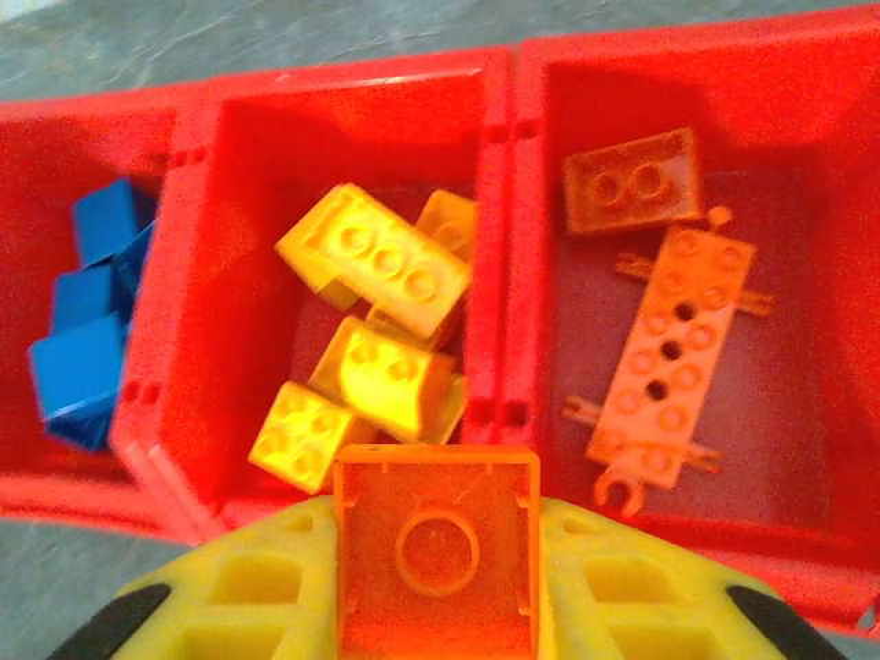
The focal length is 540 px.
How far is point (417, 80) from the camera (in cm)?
18.6
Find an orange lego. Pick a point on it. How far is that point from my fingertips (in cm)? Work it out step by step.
Where the fingertips would meet: pixel (447, 527), depth: about 9.3 cm
Orange lego: pixel (637, 184), depth: about 20.6 cm
Ahead = object depth - fingertip depth = 20.6 - 9.3 = 11.3 cm
Right of the fingertips: about 7.3 cm
Down from the fingertips: about -8.9 cm
Total distance = sqrt(ahead^2 + right^2 + down^2) = sqrt(11.3^2 + 7.3^2 + (-8.9)^2) = 16.1 cm
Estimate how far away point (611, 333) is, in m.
0.22
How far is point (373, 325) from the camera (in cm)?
22.2
